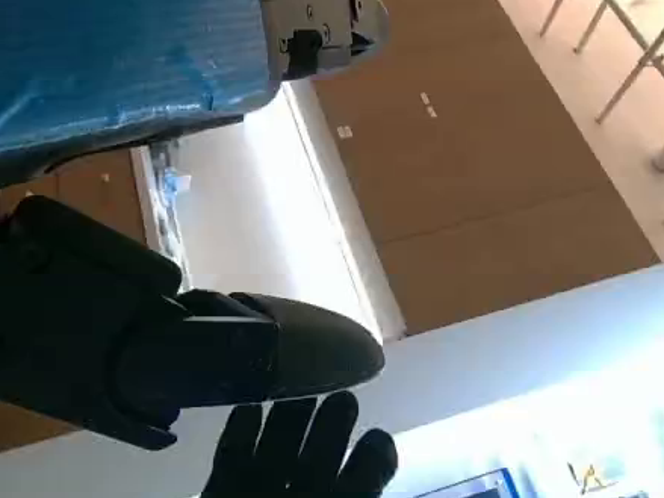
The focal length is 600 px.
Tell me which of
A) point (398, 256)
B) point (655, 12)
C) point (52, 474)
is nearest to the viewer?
point (52, 474)

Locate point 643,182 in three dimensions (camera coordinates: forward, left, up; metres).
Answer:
(2.305, -1.165, 0.252)

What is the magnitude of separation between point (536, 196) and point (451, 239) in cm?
32.3

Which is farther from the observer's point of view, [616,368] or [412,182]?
[412,182]

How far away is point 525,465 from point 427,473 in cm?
17.3

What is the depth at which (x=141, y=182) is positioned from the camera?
197.4 cm

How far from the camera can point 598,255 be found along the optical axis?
6.080 ft

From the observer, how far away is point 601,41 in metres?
2.593

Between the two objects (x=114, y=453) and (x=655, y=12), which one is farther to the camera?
(x=655, y=12)

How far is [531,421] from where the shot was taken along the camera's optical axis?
1113 mm

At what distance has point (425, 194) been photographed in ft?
6.355

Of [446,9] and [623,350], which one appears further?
[446,9]

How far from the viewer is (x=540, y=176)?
196.9cm

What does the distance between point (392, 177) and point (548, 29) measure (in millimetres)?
1225

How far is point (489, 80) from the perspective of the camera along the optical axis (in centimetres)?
213.4

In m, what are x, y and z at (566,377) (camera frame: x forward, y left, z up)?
(1.023, -0.387, -0.213)

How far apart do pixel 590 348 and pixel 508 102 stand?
1.258 meters

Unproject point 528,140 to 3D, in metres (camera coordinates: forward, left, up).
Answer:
(2.031, -0.655, 0.366)

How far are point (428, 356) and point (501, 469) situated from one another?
248 millimetres

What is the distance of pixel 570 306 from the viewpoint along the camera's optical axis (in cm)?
109.0

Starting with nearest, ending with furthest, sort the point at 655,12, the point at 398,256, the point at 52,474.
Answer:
the point at 52,474, the point at 398,256, the point at 655,12

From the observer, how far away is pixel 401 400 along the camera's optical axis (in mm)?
997

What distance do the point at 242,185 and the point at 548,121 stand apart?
3.562 ft
